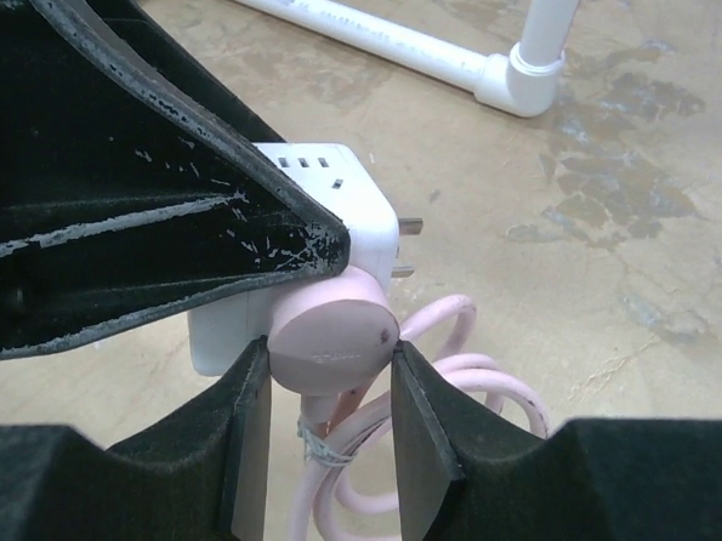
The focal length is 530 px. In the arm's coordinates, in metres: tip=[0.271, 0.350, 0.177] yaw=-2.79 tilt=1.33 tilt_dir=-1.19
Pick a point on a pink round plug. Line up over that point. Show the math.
Pink round plug: pixel (333, 337)
Going straight down, the gripper lands at: (334, 350)
Gap right in the picture ≈ 0.002 m
Gap up in the picture ≈ -0.003 m
Picture right, in the arm's axes = (cos(yaw), sin(yaw)) = (cos(-2.79), sin(-2.79)) = (-0.939, -0.344)
Picture up, in the arm's axes = (-sin(yaw), cos(yaw)) = (0.344, -0.939)
Move = gap right · picture right + gap up · picture up = 0.002 · (-0.939, -0.344) + (-0.003) · (0.344, -0.939) = (-0.003, 0.002) m
New position = tip + move = (0.271, 0.350) + (-0.003, 0.002) = (0.268, 0.352) m
Length of the move = √((-0.003)² + 0.002²) = 0.004 m
Lined up before the move (within 0.02 m)? 0.004 < 0.02, so yes
